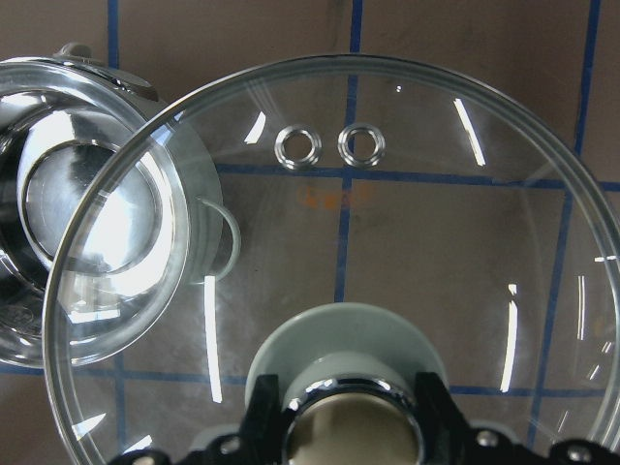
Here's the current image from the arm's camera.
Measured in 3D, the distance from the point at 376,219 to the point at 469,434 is 35.6 cm.
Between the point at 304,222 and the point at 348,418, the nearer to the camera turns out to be the point at 348,418.
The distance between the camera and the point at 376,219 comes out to 46.3 cm.
